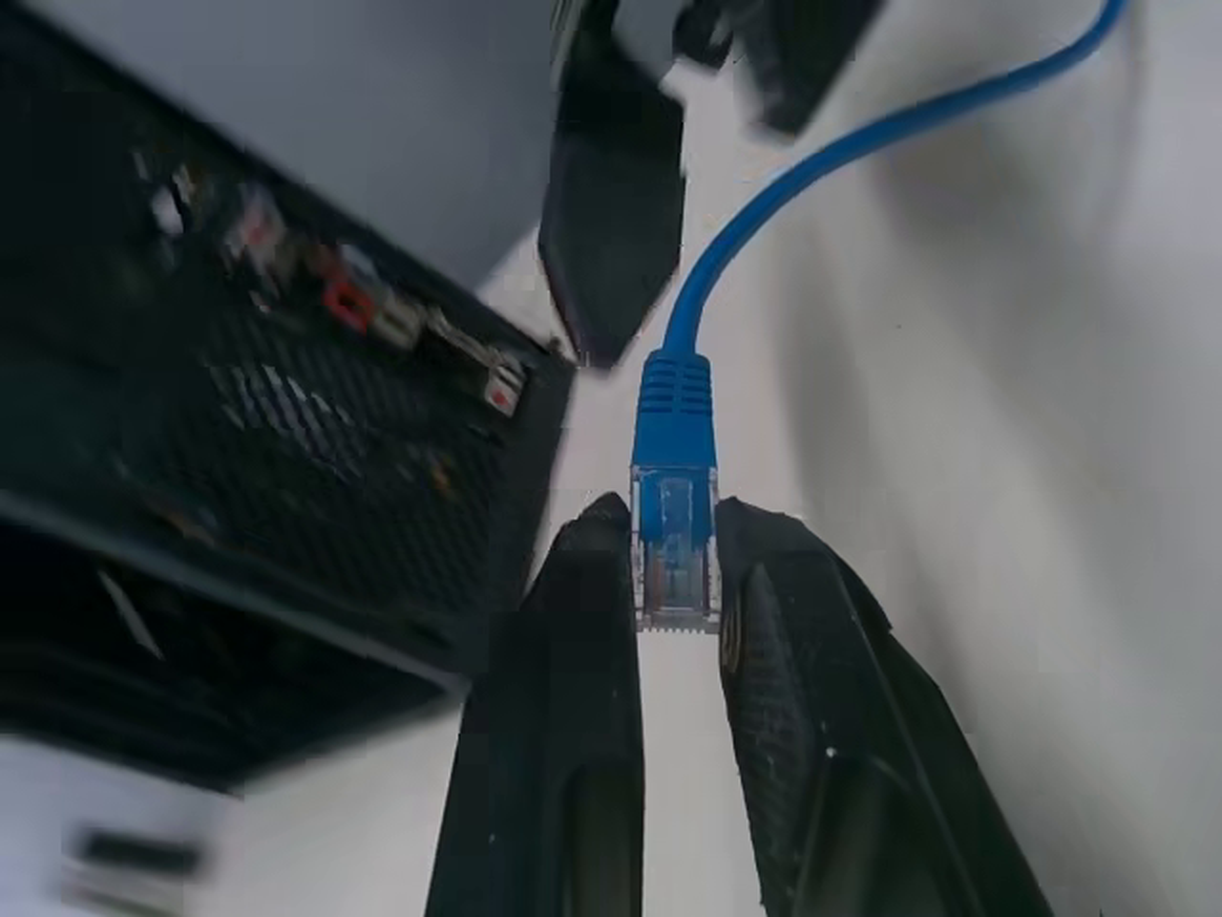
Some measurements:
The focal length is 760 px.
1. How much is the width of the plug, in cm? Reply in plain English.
Measured across, the plug comes to 1.1cm.
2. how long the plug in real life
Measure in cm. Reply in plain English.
The longest side of the plug is approximately 3.7cm.
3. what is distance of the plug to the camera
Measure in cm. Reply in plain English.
From the viewpoint of this photo, the plug is 9.3cm away.
